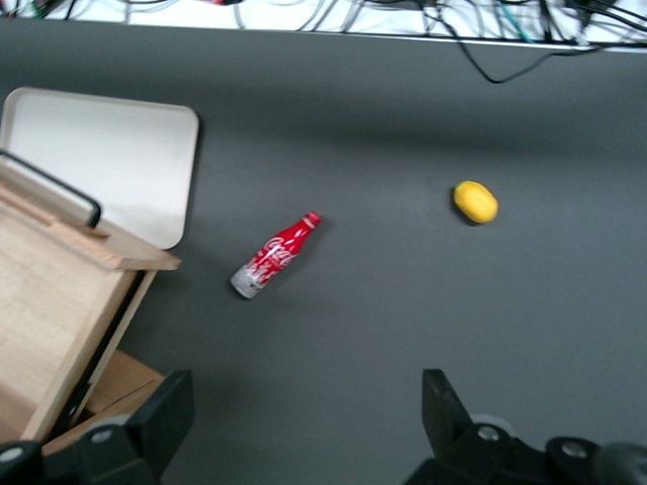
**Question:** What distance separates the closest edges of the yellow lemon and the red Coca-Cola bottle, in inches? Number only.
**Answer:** 9.5

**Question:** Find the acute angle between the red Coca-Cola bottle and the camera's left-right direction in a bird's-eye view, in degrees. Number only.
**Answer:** 44

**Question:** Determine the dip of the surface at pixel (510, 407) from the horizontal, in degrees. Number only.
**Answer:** 0

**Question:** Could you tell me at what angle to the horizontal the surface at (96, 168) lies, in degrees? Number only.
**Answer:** 0

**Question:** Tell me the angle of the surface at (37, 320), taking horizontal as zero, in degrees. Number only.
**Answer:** 5

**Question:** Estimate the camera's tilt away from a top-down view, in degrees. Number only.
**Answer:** 3

